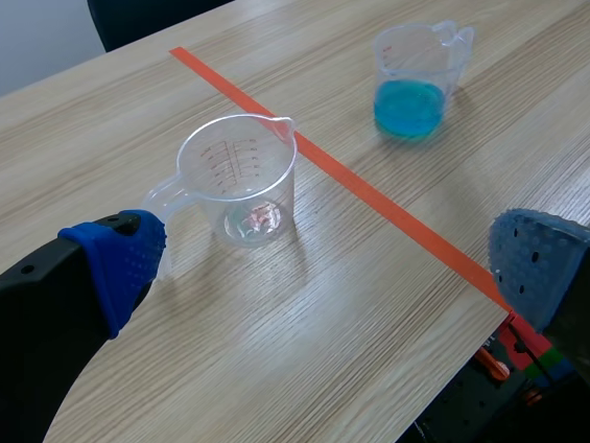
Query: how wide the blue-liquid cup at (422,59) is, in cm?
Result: 7.5 cm.
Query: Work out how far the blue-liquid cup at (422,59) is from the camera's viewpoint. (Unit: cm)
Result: 44.9 cm.
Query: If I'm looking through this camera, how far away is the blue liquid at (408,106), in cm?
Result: 40.5 cm.
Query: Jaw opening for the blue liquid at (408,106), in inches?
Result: 2.7 in.
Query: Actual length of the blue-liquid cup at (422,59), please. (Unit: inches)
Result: 4.5 in.
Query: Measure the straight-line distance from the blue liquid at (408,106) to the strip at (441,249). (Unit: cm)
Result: 14.7 cm.
